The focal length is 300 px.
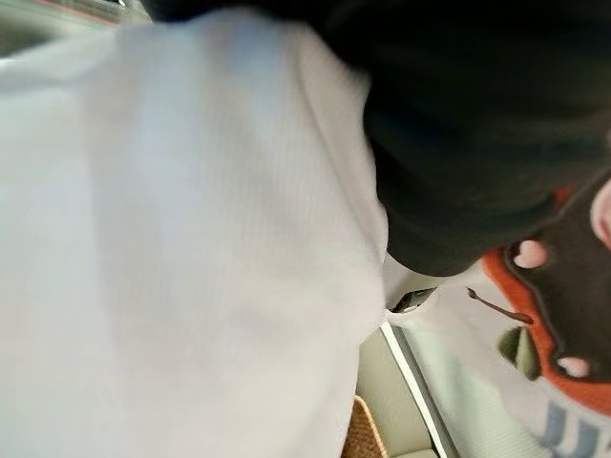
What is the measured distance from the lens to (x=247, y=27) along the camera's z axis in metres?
0.041

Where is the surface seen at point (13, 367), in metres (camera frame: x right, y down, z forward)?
(-0.044, 0.018, 0.044)

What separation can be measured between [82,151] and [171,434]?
4.8cm

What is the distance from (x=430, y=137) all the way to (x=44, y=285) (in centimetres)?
6.6

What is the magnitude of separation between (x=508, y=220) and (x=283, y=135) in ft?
0.161

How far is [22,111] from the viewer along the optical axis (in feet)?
0.142

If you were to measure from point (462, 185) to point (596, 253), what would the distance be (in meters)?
0.084

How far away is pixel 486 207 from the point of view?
2.38 inches

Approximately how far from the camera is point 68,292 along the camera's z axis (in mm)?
44

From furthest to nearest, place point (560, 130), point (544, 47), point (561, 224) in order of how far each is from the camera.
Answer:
point (561, 224) → point (560, 130) → point (544, 47)

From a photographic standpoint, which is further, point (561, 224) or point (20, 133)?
point (561, 224)

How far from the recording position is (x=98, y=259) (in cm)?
4.3

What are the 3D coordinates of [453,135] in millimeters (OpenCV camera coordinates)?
(25, -20, 52)

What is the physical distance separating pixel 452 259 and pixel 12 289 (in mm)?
88

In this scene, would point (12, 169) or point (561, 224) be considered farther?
point (561, 224)

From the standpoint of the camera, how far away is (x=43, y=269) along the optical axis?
0.148 feet

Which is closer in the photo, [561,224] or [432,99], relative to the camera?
[432,99]

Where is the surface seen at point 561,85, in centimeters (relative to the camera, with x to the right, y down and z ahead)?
(3.5, -2.3, 4.1)

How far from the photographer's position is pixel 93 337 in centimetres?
4.4

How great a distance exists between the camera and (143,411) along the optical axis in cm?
4.8

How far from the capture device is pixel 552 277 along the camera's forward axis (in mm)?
86

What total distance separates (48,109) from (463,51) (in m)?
0.057

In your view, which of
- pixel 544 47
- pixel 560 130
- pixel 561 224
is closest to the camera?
pixel 544 47
